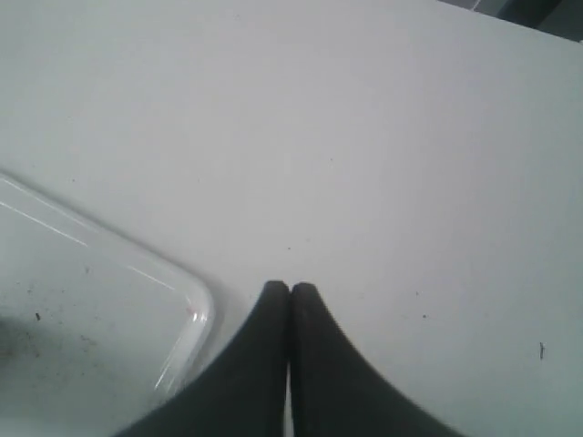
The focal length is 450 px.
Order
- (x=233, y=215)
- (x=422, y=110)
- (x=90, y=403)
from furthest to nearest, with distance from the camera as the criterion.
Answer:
(x=422, y=110)
(x=233, y=215)
(x=90, y=403)

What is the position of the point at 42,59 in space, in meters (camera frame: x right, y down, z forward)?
(-0.228, -0.129, 0.418)

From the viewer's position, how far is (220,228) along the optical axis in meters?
0.38

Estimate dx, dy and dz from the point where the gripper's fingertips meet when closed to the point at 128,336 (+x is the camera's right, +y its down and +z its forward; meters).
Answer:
(-0.121, 0.072, 0.222)

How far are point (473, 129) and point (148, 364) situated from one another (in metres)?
0.37

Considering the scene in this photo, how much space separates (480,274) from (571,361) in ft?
0.33

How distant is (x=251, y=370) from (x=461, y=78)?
468 millimetres

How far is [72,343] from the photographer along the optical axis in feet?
1.10

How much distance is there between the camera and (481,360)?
1.223ft

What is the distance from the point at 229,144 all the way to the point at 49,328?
0.20m

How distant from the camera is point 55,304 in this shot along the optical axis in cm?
34.3

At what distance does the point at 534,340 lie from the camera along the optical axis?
15.16 inches

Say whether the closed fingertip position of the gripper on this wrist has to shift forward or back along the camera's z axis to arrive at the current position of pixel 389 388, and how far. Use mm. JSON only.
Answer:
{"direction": "back", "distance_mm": 48}

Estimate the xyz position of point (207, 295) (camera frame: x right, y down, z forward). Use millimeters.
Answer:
(-65, 76, 355)

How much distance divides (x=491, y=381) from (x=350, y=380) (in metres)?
0.35

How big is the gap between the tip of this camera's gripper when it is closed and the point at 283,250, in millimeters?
263

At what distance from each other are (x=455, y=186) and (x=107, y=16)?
376 mm

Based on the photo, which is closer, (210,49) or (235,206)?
(235,206)

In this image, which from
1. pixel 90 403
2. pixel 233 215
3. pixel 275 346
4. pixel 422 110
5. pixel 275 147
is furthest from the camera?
pixel 422 110

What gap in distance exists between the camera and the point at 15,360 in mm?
326

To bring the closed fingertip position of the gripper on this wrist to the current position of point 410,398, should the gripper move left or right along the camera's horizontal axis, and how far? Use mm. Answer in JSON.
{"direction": "right", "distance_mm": 95}

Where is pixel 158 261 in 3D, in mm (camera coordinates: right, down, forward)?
(-105, 50, 359)

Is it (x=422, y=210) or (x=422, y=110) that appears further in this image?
(x=422, y=110)

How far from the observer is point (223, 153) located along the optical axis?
40.8 cm

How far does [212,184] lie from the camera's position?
39.6 cm

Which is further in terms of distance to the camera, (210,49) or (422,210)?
(210,49)

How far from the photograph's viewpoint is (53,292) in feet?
1.13
